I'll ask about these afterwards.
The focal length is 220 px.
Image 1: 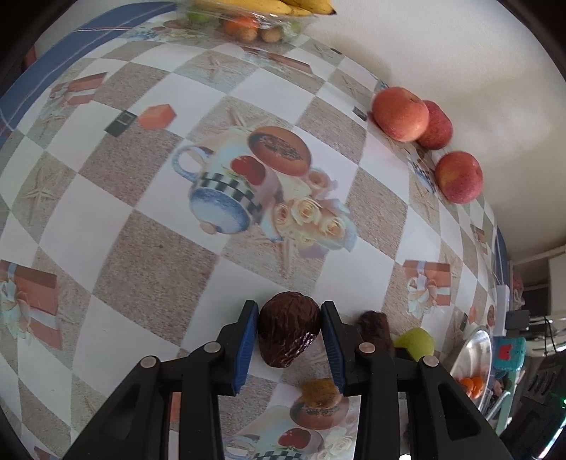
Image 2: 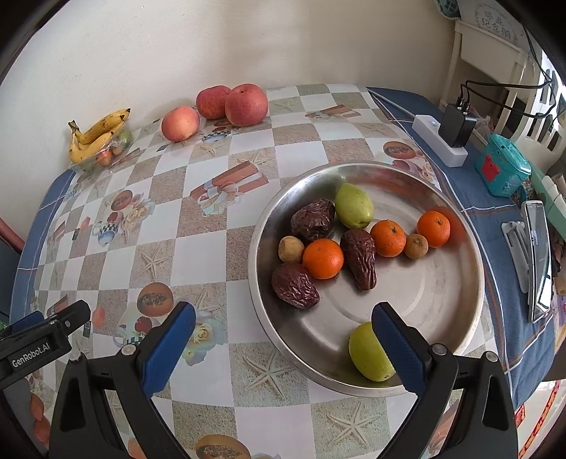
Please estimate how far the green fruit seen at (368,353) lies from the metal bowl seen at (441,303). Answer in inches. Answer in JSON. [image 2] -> {"value_in": 4.2}
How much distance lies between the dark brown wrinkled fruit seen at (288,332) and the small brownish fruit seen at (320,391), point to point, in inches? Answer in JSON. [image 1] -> {"value_in": 2.1}
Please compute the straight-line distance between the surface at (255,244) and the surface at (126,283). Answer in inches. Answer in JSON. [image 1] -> {"value_in": 3.4}
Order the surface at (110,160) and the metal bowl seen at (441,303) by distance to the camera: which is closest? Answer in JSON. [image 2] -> {"value": "metal bowl seen at (441,303)"}
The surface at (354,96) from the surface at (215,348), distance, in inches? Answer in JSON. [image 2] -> {"value_in": 19.4}
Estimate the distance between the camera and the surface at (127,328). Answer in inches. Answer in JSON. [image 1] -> {"value_in": 3.9}
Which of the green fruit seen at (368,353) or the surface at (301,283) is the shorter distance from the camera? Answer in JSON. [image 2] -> {"value": "green fruit seen at (368,353)"}
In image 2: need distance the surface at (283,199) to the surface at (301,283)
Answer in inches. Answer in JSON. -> {"value_in": 3.4}
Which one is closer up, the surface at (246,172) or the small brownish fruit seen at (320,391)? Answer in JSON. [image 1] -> {"value": "small brownish fruit seen at (320,391)"}
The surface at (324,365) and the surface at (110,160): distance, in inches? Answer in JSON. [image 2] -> {"value_in": 22.1}
